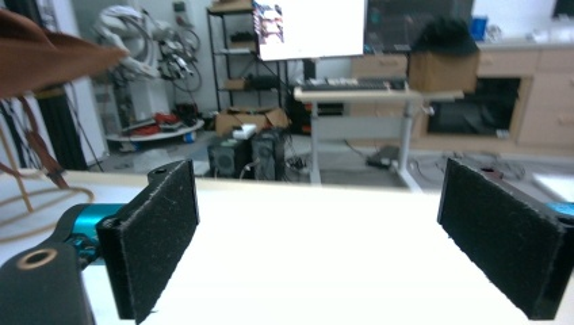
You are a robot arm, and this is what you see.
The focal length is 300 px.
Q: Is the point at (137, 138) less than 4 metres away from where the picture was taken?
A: Yes
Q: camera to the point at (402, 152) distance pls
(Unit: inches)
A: About 77.9 inches from the camera.
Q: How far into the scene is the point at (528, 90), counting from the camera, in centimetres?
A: It's 225.5 centimetres away.
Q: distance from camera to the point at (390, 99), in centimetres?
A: I'd estimate 140.8 centimetres.
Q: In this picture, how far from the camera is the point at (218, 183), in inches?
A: 20.7 inches or so.
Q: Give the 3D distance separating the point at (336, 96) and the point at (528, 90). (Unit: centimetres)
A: Somewhere around 184.3 centimetres.
